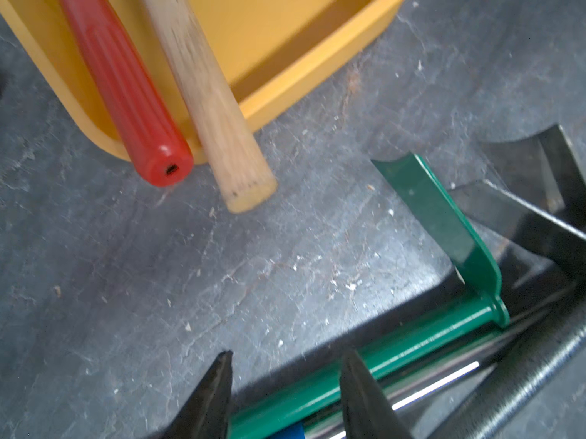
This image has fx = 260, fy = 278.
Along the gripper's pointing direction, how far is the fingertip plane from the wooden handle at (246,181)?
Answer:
0.043 m.
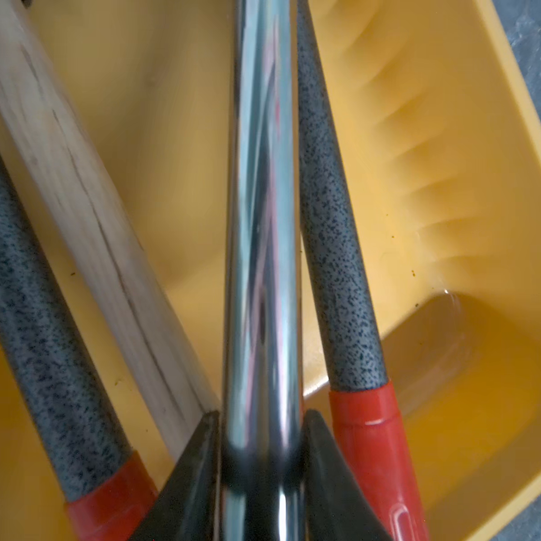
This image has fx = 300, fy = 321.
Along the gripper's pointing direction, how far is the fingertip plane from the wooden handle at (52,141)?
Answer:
0.061 m.
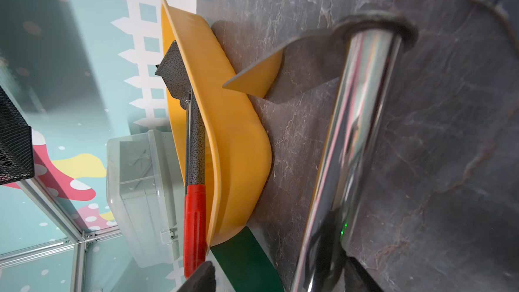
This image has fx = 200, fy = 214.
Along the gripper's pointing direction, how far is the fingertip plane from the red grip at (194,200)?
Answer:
0.155 m.
